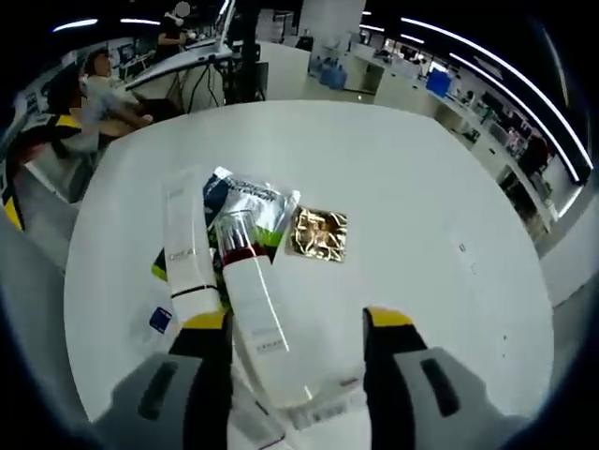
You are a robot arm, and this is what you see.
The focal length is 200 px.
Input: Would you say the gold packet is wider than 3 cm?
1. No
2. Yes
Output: 2
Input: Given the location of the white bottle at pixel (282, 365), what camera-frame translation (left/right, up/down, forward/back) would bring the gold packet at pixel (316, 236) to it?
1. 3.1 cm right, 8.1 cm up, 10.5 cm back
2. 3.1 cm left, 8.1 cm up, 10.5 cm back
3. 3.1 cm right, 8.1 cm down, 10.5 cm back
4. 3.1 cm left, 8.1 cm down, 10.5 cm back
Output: 4
